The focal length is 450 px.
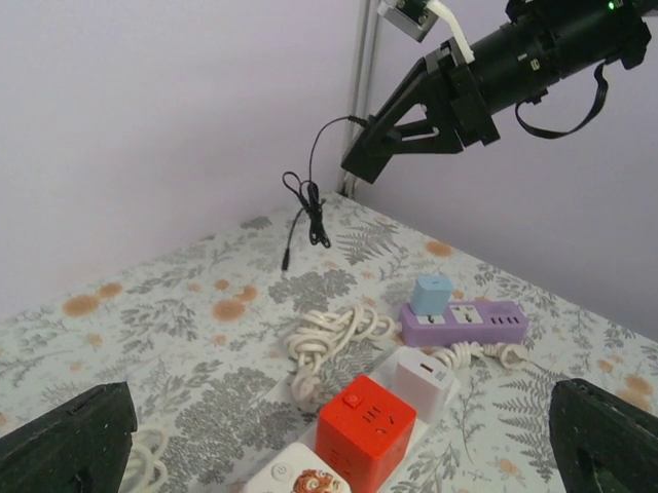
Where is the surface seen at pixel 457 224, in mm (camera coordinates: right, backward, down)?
(231, -803, -40)

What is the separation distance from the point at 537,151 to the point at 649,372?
335 millimetres

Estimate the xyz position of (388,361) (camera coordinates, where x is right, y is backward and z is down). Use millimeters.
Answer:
(63, -476, 123)

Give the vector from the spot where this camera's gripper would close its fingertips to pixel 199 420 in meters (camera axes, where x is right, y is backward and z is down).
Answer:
(-0.127, -0.336, 0.135)

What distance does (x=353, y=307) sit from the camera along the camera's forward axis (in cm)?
54.1

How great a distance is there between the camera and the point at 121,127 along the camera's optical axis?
20.55 inches

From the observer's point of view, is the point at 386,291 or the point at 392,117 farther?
the point at 386,291

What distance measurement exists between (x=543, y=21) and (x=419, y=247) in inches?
18.24

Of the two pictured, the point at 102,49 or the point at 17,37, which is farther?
the point at 102,49

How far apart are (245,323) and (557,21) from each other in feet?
1.438

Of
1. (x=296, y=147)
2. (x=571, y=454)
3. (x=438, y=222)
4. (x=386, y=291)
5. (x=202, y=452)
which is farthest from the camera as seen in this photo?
(x=438, y=222)

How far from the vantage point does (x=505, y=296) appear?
2.131 feet

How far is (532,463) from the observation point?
42.6 cm

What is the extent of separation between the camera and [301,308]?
1.915 ft

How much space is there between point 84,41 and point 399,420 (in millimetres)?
473

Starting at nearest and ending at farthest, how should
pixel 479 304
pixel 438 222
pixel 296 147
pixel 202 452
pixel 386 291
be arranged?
pixel 202 452 → pixel 479 304 → pixel 386 291 → pixel 296 147 → pixel 438 222

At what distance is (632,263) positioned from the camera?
25.17 inches

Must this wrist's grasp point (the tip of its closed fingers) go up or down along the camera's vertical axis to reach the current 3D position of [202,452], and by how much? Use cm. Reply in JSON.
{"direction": "down", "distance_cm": 15.3}

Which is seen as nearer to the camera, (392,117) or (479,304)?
(392,117)

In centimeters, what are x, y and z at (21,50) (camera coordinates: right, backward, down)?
(-29.0, -41.4, -18.4)

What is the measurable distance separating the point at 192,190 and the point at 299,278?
20.1 centimetres

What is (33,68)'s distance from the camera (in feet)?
1.400

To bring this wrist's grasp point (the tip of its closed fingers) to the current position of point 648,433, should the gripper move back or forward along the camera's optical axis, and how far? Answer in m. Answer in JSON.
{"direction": "back", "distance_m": 0.029}

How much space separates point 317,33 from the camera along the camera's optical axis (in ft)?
2.263

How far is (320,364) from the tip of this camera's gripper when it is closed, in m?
0.409

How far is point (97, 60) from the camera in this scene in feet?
1.535

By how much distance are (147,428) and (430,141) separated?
353mm
